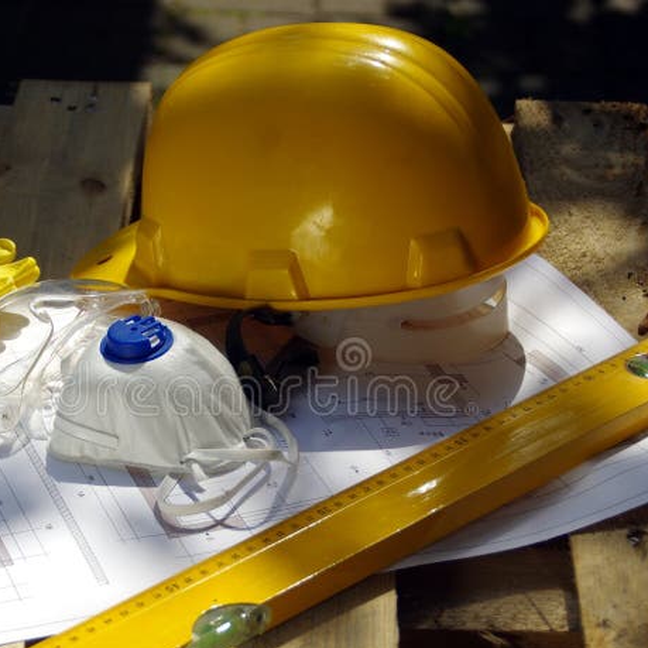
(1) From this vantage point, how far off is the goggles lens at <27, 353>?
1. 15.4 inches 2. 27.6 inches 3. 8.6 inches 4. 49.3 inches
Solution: 4
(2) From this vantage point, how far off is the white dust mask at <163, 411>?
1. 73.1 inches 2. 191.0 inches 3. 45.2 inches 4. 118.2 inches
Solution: 3
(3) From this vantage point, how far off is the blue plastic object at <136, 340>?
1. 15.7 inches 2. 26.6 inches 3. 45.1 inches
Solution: 3
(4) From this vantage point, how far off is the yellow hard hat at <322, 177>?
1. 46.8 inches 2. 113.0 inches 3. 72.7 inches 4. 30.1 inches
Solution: 1
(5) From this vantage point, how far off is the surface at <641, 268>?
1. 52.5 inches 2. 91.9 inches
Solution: 1
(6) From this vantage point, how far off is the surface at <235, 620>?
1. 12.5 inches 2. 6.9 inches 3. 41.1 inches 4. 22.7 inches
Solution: 3
